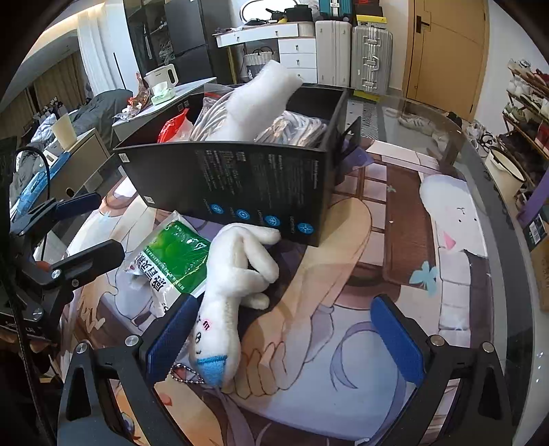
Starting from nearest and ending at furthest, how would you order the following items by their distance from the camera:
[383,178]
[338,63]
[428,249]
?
1. [428,249]
2. [383,178]
3. [338,63]

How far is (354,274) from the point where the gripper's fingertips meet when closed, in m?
0.05

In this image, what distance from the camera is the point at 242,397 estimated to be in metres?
0.09

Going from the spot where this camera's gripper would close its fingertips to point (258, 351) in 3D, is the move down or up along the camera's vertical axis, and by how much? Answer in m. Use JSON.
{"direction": "down", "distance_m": 0.027}

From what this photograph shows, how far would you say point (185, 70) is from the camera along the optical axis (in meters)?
1.61

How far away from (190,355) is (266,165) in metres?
0.10

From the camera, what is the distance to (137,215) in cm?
17.8

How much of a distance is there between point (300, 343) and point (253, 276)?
4.7 cm

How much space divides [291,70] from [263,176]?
206.7cm

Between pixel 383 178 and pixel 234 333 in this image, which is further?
pixel 383 178

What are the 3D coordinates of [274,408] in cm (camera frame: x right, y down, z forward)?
(-0.5, 9.1, 8.5)

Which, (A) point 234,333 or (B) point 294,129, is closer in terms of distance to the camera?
(A) point 234,333

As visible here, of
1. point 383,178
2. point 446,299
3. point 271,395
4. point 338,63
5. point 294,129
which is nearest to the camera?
point 271,395

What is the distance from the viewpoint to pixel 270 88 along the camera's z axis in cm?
11.1

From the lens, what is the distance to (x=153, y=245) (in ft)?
0.45

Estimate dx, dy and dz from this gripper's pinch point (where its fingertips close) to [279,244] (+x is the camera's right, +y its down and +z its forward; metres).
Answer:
(-0.005, -0.032, 0.017)

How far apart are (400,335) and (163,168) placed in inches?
6.69

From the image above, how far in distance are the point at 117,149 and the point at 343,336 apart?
0.711 ft

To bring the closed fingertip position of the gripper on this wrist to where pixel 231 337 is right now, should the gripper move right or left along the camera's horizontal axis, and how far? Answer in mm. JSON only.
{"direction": "left", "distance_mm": 26}

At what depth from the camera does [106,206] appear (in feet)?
0.64

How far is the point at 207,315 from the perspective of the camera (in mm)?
93

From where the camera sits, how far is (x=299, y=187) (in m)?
0.10

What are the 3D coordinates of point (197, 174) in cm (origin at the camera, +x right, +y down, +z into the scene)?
(-5.6, -4.1, 12.1)

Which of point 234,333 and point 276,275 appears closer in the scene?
point 234,333

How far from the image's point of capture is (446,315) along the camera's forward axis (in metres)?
0.10

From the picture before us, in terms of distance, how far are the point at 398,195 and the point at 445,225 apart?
5.2 cm

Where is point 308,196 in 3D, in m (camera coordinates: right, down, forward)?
(0.013, -0.022, 0.109)
